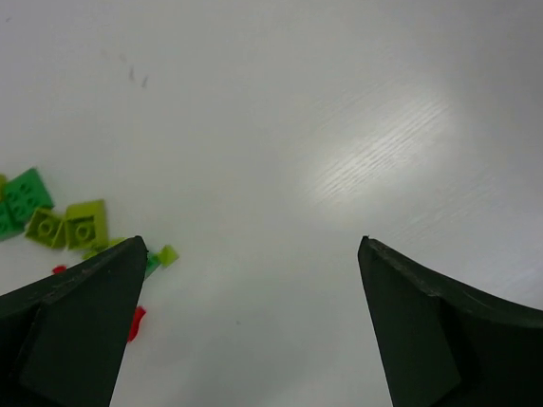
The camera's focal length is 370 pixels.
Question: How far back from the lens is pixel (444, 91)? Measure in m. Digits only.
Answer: 0.357

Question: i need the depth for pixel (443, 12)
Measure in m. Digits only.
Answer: 0.364

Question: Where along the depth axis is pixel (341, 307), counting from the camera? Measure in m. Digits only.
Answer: 0.347

